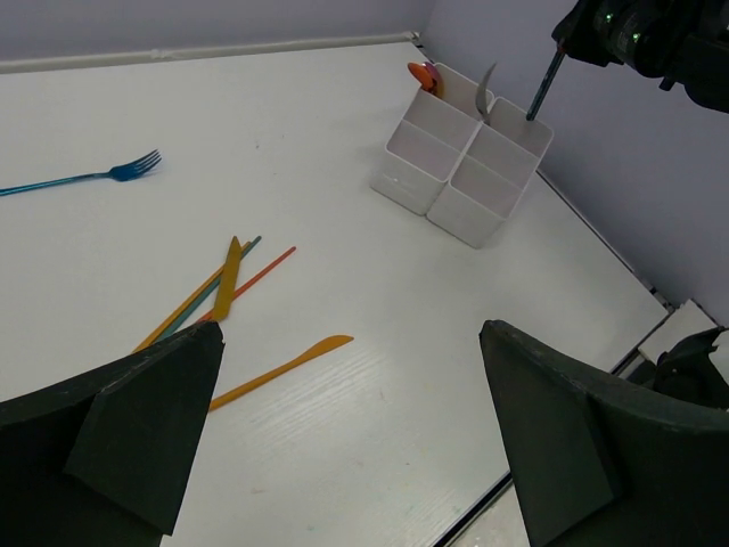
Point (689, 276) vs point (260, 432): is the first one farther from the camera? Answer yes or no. yes
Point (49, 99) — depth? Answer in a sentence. The depth is 0.527 m.
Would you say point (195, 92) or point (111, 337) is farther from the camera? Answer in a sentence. Point (195, 92), it's more distant.
